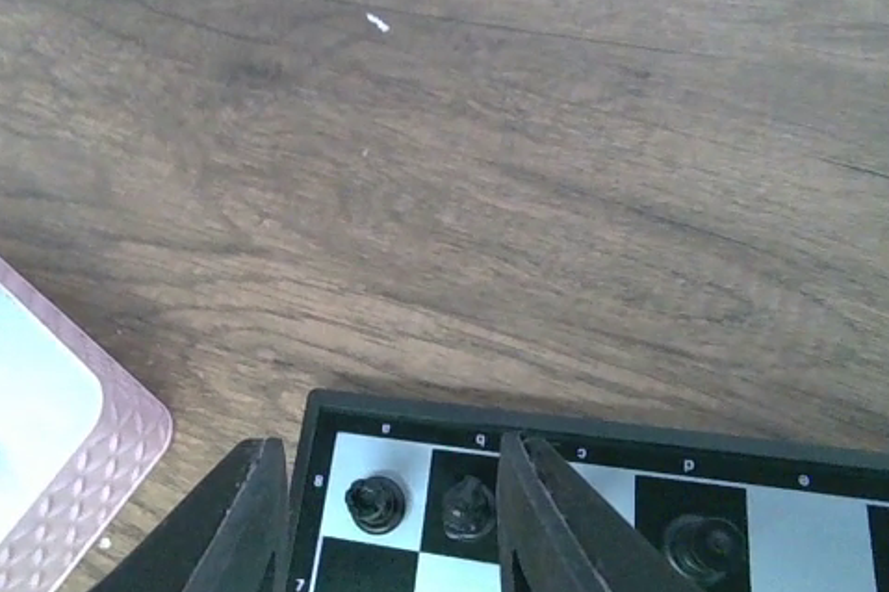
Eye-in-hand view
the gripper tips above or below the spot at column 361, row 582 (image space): above
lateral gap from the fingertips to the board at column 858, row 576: right by 5 inches
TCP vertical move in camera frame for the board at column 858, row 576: down
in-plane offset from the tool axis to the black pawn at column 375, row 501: left by 0 inches / down by 4 inches
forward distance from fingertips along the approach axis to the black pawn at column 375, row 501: 4 inches
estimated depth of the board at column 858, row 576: 8 inches
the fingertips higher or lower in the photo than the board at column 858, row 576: higher
